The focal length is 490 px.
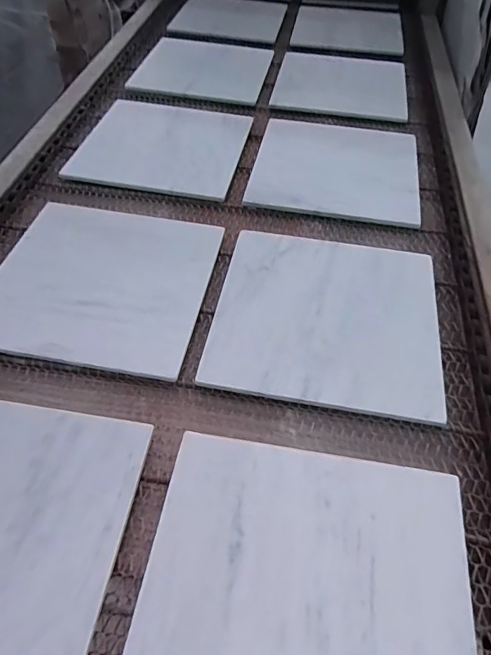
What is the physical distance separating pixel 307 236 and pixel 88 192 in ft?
1.287

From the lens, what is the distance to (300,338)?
2.154 ft

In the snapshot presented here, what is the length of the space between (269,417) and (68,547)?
25.4 cm

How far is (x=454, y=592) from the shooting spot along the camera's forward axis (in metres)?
0.461

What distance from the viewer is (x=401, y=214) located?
2.755ft

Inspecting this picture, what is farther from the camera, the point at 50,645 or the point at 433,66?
the point at 433,66

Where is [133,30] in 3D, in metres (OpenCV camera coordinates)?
(-0.299, -0.792, 1.317)

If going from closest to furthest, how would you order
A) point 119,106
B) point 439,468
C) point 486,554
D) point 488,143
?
1. point 486,554
2. point 439,468
3. point 119,106
4. point 488,143

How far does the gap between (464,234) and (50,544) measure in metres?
0.736

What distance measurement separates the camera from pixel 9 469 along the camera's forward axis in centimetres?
52.4

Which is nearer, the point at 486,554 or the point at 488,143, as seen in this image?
the point at 486,554

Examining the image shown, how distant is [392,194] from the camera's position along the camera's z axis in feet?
2.845

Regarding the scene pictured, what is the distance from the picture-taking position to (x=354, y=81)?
1.147 m

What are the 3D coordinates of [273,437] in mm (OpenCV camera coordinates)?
(33, 129, 578)

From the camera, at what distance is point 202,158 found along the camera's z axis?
924 millimetres

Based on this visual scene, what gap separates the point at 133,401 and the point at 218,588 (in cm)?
23.9

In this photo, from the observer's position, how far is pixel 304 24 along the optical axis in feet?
4.516

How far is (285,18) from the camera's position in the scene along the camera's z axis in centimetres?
143.2

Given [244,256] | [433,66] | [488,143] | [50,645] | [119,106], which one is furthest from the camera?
[488,143]

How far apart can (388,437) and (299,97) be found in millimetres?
838

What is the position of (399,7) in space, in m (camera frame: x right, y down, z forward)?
(0.453, -0.939, 1.452)

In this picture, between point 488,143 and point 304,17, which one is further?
point 488,143

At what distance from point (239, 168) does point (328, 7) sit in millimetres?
884
